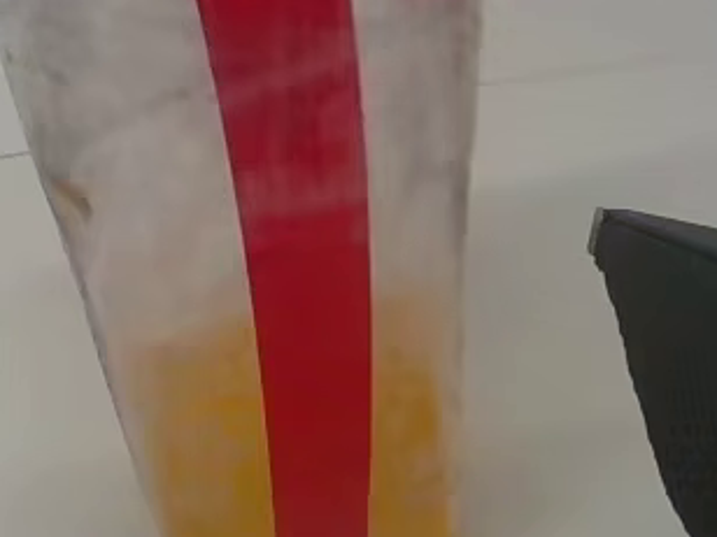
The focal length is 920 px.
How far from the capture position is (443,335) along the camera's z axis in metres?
0.12

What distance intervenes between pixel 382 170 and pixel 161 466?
0.05 m

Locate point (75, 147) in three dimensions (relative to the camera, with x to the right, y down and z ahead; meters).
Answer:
(-0.028, -0.012, 0.088)

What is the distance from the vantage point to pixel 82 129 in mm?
87

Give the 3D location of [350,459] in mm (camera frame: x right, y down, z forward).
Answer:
(-1, 24, 119)

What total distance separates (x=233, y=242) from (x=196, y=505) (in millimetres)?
42

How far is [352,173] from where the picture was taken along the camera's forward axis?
9.5 centimetres

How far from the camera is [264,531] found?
125 mm

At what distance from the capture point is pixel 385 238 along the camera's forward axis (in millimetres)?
101

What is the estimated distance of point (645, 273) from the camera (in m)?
0.10

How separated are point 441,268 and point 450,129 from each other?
0.63 inches

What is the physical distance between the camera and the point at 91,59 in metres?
0.08

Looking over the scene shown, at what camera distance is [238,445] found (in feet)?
0.38

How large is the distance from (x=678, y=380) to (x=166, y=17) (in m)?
0.06

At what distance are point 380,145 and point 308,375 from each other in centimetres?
3.0

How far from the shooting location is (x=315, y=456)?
11.8 centimetres

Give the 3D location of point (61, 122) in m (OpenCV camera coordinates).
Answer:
(-0.029, -0.014, 0.086)
